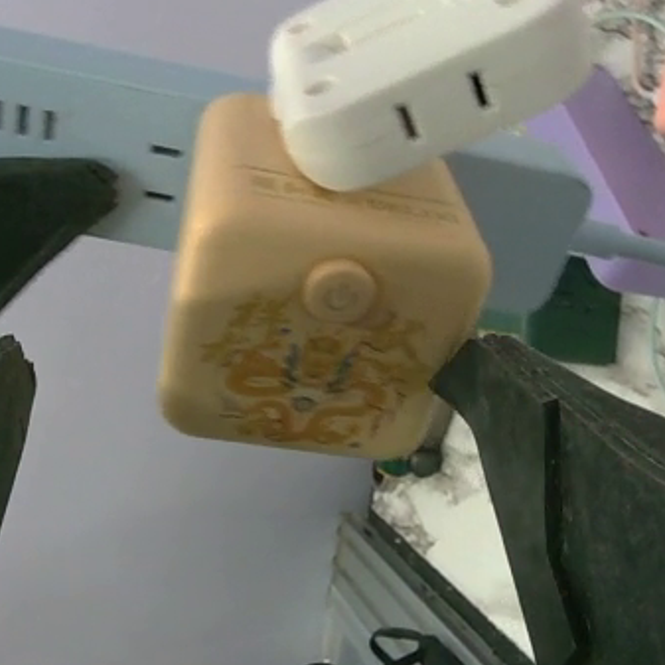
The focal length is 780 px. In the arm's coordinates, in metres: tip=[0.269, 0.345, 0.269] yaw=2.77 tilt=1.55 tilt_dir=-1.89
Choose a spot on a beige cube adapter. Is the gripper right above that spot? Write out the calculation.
Beige cube adapter: at (320, 306)
Spot straight below the gripper: (248, 359)
Error right in the picture ≈ 0.020 m
Error up in the picture ≈ 0.001 m
Picture right, in the arm's axes = (cos(yaw), sin(yaw)) = (cos(2.77), sin(2.77)) = (-0.932, 0.363)
Picture up, in the arm's axes = (-sin(yaw), cos(yaw)) = (-0.363, -0.932)
Move = error right * picture right + error up * picture up = 0.020 * (-0.932, 0.363) + 0.001 * (-0.363, -0.932) = (-0.019, 0.006) m
New position = tip + move = (0.269, 0.345) + (-0.019, 0.006) = (0.250, 0.351) m
Distance to move = sqrt((-0.019)^2 + 0.006^2) = 0.01992 m
Lined up (within 0.02 m)? 0.01992 < 0.02, so yes
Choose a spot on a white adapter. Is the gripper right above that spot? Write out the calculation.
White adapter: at (439, 54)
Spot straight below the gripper: (248, 359)
Error right in the picture ≈ 0.059 m
Error up in the picture ≈ 0.026 m
Picture right, in the arm's axes = (cos(yaw), sin(yaw)) = (cos(2.77), sin(2.77)) = (-0.932, 0.363)
Picture up, in the arm's axes = (-sin(yaw), cos(yaw)) = (-0.363, -0.932)
Move = error right * picture right + error up * picture up = 0.059 * (-0.932, 0.363) + 0.026 * (-0.363, -0.932) = (-0.064, -0.003) m
New position = tip + move = (0.269, 0.345) + (-0.064, -0.003) = (0.205, 0.342) m
Distance to move = sqrt((-0.064)^2 + (-0.003)^2) = 0.064 m
Lined up (within 0.02 m)? 0.064 >= 0.02, so no
